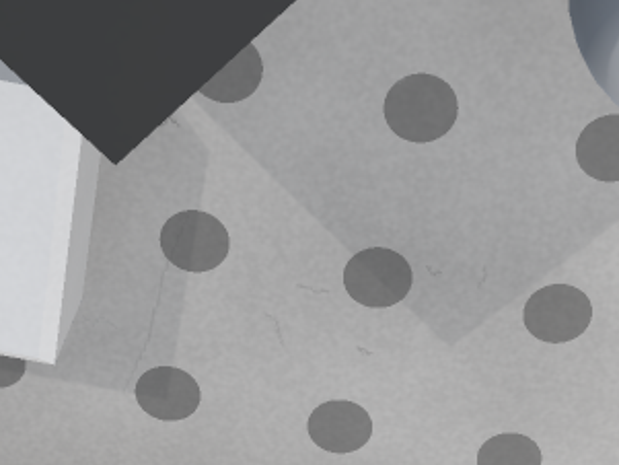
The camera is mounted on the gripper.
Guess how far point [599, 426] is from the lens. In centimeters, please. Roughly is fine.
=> 15 centimeters.
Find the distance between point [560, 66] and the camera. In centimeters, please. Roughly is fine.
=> 13 centimeters.
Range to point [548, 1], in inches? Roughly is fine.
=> 5 inches.
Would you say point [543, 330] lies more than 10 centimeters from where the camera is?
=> Yes.
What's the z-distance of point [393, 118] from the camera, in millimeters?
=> 132 millimeters.
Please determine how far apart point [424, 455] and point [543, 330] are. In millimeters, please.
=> 21 millimeters.
